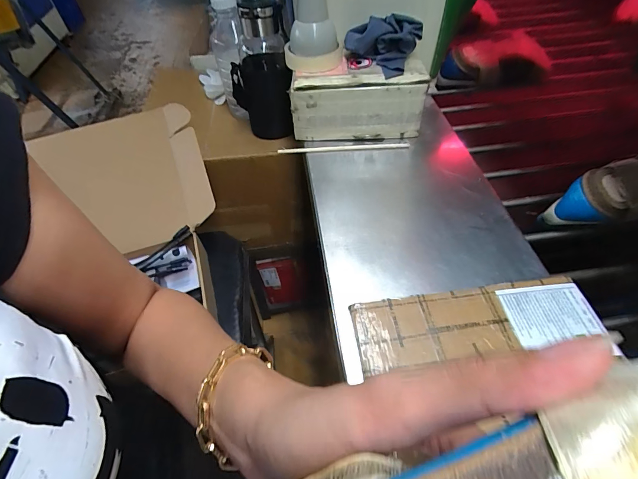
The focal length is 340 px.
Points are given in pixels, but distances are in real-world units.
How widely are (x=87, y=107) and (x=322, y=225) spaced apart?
2597 millimetres

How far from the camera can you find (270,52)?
0.630 metres

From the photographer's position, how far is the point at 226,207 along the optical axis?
74.8 centimetres

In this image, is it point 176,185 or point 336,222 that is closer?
point 336,222

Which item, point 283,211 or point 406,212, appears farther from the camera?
point 283,211

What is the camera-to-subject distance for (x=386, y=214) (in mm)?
442

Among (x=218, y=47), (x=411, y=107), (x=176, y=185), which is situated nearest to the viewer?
(x=411, y=107)

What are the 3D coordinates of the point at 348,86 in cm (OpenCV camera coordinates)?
(4.0, -21.1, 46.9)

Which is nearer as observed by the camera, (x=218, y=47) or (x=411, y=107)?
(x=411, y=107)

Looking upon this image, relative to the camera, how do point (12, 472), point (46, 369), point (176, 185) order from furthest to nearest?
point (176, 185)
point (46, 369)
point (12, 472)

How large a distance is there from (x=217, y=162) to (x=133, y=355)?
470mm

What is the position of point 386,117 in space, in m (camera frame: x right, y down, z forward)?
(0.098, -0.179, 0.498)

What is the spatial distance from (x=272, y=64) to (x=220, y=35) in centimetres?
10.5

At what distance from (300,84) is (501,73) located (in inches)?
18.27

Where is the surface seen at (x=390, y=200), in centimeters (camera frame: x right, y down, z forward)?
(9.8, -5.4, 46.7)

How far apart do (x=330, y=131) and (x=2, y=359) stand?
46.3 cm

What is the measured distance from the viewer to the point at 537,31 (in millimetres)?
847

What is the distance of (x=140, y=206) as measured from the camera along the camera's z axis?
22.49 inches

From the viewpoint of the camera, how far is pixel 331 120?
50.2cm

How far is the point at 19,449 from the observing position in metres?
0.138

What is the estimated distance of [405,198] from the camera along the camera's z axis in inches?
18.19

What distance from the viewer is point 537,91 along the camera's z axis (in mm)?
681

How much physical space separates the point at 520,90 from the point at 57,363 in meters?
0.830
